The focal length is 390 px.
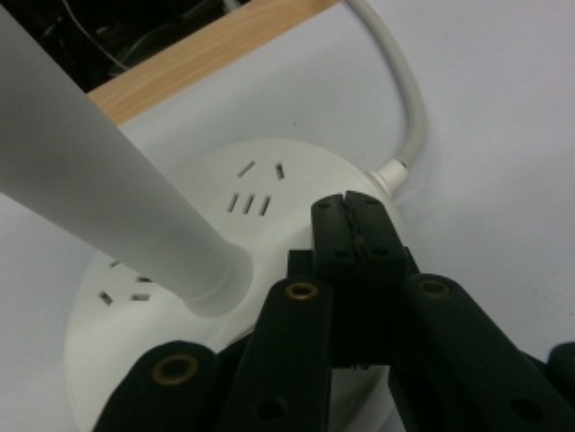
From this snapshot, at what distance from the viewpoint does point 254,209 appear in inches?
5.20

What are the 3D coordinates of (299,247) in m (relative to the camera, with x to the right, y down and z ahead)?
(0.004, 0.009, 0.112)

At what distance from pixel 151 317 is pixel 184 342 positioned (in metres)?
0.068

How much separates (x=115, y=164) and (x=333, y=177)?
0.071 m

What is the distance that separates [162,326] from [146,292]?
14 millimetres

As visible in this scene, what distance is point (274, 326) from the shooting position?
6.4 centimetres

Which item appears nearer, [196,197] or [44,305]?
[196,197]

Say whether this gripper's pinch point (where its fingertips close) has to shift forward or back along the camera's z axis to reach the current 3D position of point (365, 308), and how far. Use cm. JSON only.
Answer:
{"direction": "back", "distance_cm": 3.5}

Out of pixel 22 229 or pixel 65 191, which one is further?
pixel 22 229

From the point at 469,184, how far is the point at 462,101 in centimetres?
4.3

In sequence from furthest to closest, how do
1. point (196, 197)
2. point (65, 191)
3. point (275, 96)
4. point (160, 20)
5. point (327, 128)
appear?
point (160, 20), point (275, 96), point (327, 128), point (196, 197), point (65, 191)

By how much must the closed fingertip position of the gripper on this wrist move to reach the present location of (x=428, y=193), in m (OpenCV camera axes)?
(0.039, -0.016, 0.034)

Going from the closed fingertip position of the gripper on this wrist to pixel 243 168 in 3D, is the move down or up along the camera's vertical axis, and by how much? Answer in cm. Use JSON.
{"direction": "up", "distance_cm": 2.5}

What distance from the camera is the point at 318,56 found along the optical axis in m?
0.211

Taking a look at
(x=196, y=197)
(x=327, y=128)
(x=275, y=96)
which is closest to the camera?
(x=196, y=197)

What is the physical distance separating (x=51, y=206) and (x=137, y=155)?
19 mm

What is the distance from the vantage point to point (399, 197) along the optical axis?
151 millimetres

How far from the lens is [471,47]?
177mm

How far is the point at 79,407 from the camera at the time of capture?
11.7 cm

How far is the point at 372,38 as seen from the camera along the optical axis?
203 mm

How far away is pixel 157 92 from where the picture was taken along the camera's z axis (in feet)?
0.928

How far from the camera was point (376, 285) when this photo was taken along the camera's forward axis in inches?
3.04

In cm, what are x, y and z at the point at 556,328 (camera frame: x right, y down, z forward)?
(7.9, 3.3, 11.0)

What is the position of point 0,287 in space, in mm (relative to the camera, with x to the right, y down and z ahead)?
(-146, 36, 206)

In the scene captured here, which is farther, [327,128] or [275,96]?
[275,96]

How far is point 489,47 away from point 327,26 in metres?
0.091

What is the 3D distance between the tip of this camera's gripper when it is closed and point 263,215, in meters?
0.030
